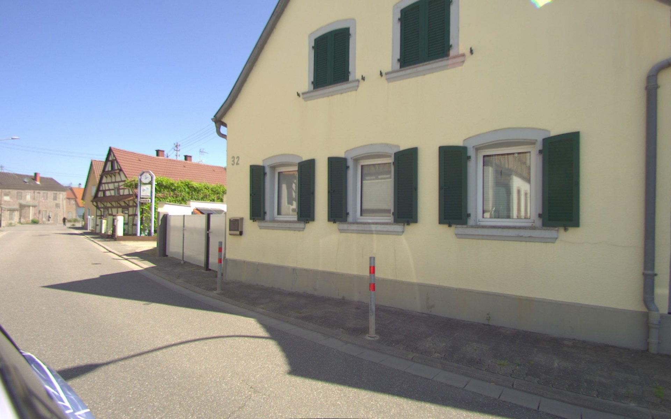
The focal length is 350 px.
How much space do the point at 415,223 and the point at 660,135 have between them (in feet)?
10.2

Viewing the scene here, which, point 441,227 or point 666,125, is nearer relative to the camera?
point 666,125

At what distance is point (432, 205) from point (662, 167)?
8.81 feet

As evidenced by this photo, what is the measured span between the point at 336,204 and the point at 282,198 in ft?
5.55

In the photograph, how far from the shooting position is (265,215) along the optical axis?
7540 millimetres

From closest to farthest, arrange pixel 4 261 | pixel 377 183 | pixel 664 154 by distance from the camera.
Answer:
pixel 664 154
pixel 377 183
pixel 4 261

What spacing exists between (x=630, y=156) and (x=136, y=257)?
490 inches

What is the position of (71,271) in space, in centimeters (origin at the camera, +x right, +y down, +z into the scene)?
(-594, 140, 800)

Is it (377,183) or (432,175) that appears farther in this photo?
(377,183)

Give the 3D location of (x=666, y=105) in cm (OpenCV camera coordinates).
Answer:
(386, -114, 400)

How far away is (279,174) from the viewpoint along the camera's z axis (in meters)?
7.80

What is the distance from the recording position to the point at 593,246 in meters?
4.35

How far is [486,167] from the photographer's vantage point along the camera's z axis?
5359mm

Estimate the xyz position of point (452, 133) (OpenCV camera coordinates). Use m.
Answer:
(1.86, -1.11, 5.30)

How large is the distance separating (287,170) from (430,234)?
11.5 feet

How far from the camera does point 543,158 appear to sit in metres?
4.67

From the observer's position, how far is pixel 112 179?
29.6 meters

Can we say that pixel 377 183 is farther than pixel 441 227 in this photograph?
Yes

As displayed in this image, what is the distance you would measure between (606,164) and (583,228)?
2.68 feet

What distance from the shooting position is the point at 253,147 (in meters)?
7.82

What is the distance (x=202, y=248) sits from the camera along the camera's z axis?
398 inches

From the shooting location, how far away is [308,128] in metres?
6.95

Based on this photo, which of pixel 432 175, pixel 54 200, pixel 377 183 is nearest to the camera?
pixel 432 175
